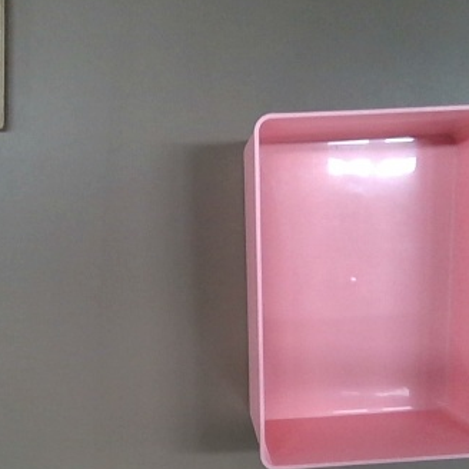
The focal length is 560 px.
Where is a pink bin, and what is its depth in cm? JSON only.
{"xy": [388, 212], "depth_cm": 57.6}
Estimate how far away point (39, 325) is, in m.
0.590
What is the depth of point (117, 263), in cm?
58.2
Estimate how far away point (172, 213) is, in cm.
57.4
